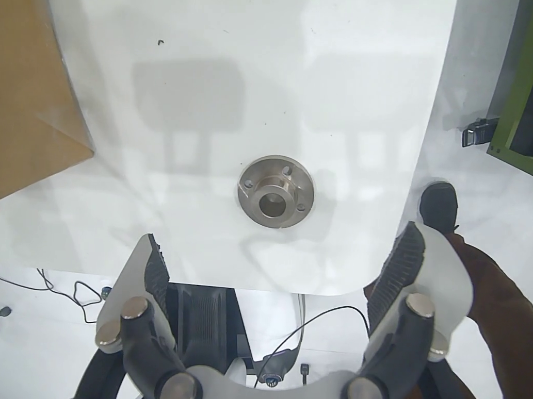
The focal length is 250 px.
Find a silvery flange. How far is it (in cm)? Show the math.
Pixel: (274, 198)
Edge pixels: (237, 192), (313, 192)
Apparent size = 313 - 237 = 76 px
Real size: about 5.6 cm
Depth = focal length * real size / apparent size = 250 * 5.6 / 76 = 18.4 cm
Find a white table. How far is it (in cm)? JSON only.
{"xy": [266, 39], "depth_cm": 13.7}
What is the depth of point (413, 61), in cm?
13.4
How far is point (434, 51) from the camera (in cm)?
13.0
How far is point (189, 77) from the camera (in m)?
0.152
